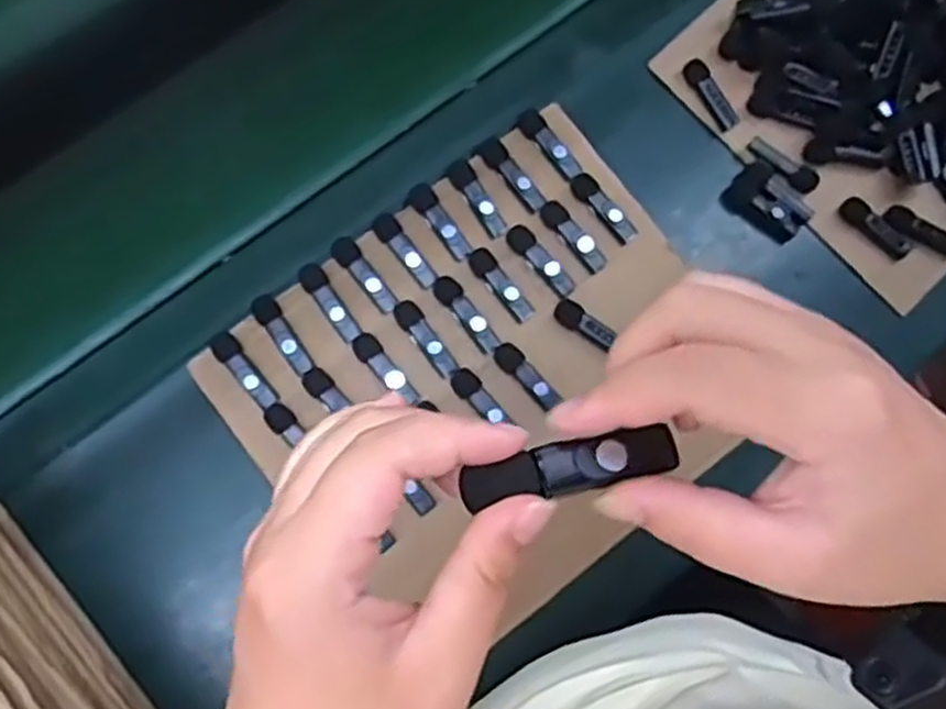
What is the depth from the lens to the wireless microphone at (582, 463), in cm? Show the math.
Opposite edges: (458, 489), (676, 443)
Real span across the view ≈ 6.5 cm
Span in pixels = sqrt((676 - 458)^2 + (489 - 443)^2) = 223 px
Focal length ≈ 850 px
Depth = focal length * real span / span in pixels = 850 * 6.5 / 223 = 24.8 cm
